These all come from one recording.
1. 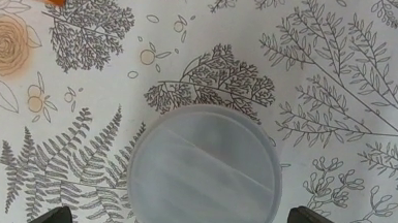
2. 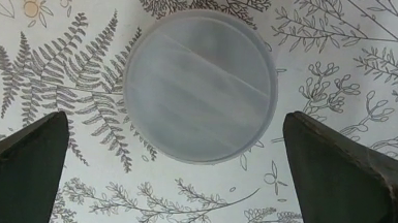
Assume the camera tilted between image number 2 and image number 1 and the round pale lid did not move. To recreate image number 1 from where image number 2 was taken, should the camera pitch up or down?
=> up
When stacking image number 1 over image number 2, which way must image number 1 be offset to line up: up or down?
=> up
